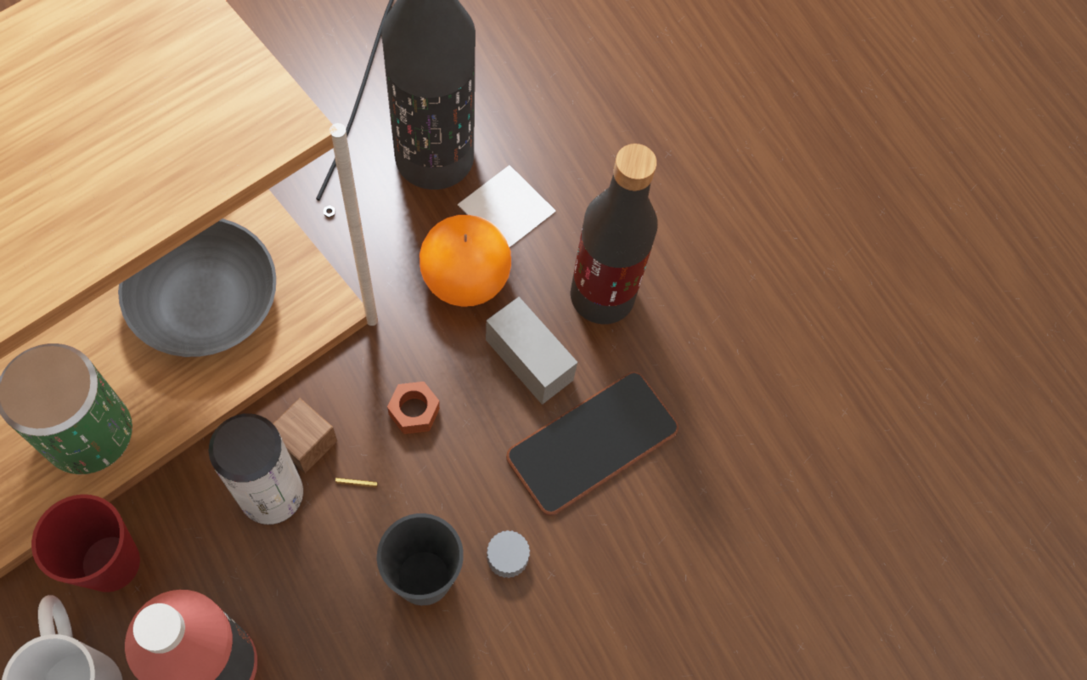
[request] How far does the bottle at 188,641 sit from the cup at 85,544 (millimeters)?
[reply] 214 mm.
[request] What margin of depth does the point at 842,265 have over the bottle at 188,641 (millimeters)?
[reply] 321 mm.
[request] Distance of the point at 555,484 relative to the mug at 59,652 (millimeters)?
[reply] 411 mm.
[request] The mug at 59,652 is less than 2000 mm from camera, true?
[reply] Yes.
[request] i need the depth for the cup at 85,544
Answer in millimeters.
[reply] 951 mm.
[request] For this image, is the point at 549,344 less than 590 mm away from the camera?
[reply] No.
